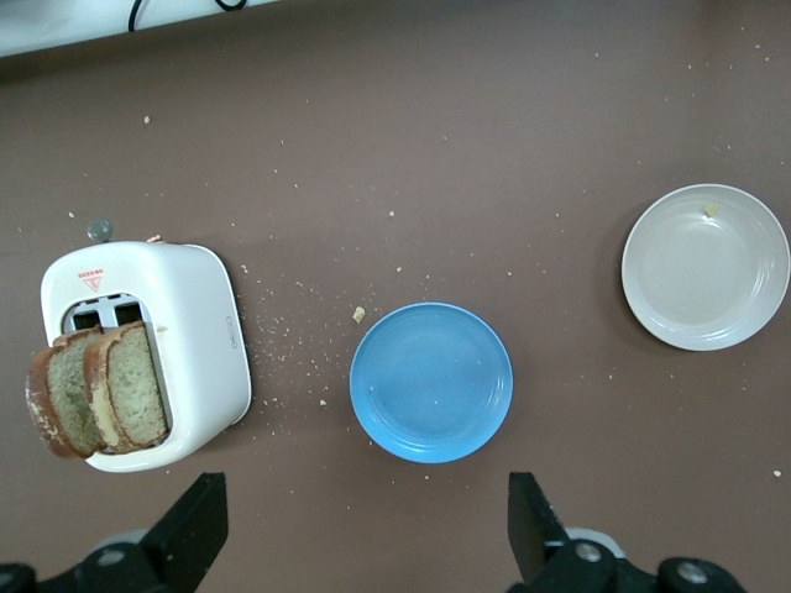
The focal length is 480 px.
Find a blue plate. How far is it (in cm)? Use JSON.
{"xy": [429, 377], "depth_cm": 59.6}
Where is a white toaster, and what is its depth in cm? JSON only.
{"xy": [174, 287], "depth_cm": 46.0}
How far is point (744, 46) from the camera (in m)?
0.569
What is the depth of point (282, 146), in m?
0.593
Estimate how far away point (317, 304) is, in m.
0.603
